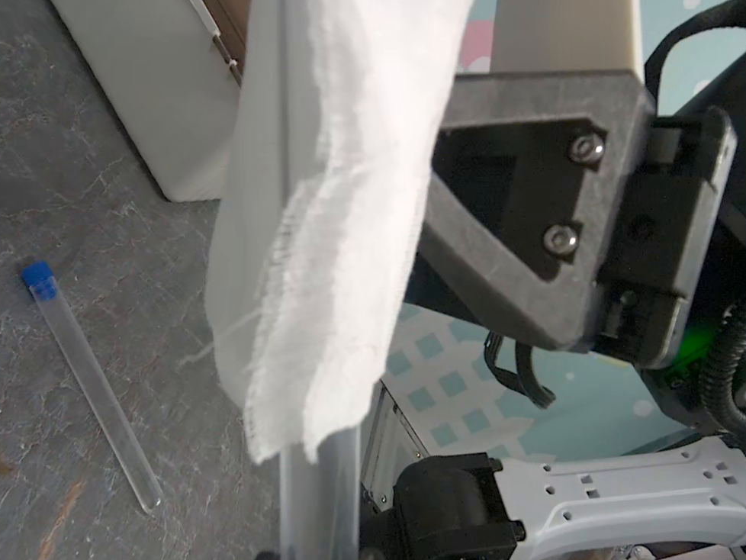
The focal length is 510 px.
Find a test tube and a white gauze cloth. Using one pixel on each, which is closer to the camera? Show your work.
Test tube: at (39, 277), depth ≈ 31.1 cm
White gauze cloth: at (308, 268), depth ≈ 6.9 cm
Compare the depths: 6.9 < 31.1
Answer: white gauze cloth
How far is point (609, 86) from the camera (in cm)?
11.2
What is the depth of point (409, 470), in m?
0.397
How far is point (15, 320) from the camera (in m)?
0.294
